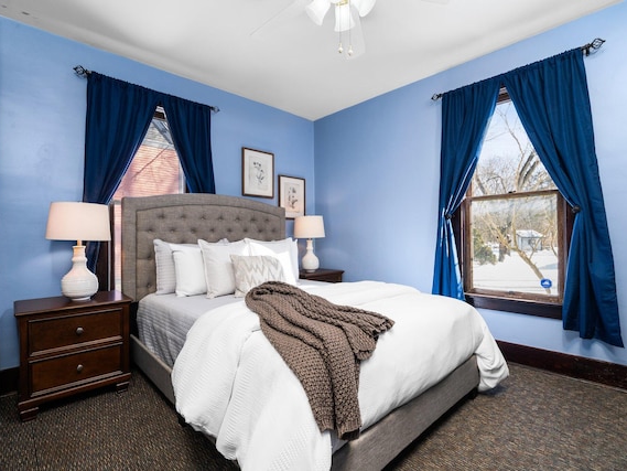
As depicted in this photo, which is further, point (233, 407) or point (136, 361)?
point (136, 361)

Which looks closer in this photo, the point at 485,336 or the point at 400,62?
the point at 485,336

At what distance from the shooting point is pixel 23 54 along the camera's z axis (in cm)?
239

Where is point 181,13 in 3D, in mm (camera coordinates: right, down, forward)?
(-953, -1591, 2342)

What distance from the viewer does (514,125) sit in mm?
2966

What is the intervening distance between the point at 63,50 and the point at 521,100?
12.2 ft

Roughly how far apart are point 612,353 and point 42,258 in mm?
4303

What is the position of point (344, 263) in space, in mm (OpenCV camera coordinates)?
(389, 353, 4213)

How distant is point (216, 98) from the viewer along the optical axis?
3530mm

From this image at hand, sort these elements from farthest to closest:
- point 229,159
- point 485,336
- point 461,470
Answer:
point 229,159 > point 485,336 > point 461,470

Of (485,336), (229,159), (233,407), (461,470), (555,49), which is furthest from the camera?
(229,159)

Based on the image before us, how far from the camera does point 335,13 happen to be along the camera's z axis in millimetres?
2196

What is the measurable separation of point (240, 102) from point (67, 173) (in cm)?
192

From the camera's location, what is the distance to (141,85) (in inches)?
118

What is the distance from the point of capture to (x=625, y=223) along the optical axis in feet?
7.83

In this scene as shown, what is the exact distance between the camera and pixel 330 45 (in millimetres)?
2790

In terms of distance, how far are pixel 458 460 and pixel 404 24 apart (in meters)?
2.85

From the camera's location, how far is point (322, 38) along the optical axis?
267 centimetres

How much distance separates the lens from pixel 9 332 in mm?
2340

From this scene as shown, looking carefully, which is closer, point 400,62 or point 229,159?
point 400,62

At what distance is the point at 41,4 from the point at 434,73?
3.28 metres

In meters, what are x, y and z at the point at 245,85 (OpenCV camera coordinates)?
(-0.73, -1.59, 3.48)

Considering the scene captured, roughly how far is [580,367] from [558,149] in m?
1.68
